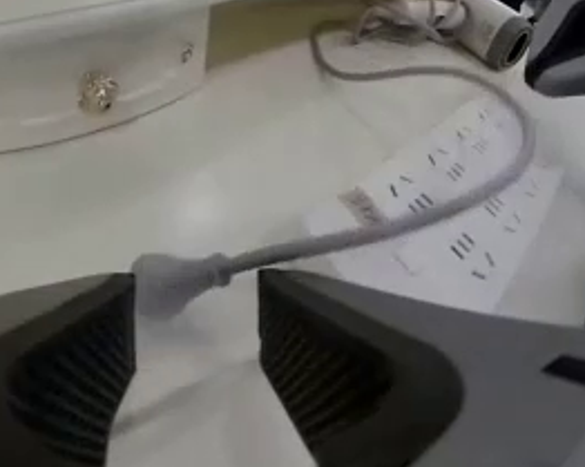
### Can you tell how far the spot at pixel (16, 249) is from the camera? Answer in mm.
approximately 135 mm

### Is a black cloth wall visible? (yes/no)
no

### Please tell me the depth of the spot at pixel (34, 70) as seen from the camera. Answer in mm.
approximately 111 mm

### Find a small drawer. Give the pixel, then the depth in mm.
(68, 88), 132 mm

